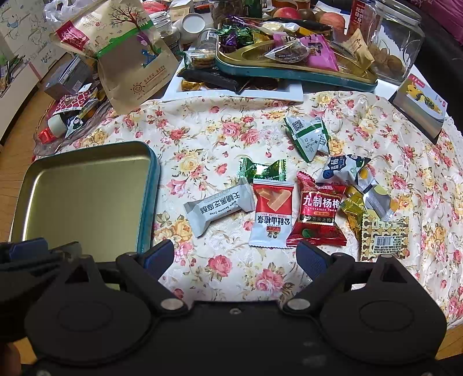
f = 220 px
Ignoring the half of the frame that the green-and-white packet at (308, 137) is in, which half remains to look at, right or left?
left
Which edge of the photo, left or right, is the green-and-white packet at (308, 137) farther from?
left
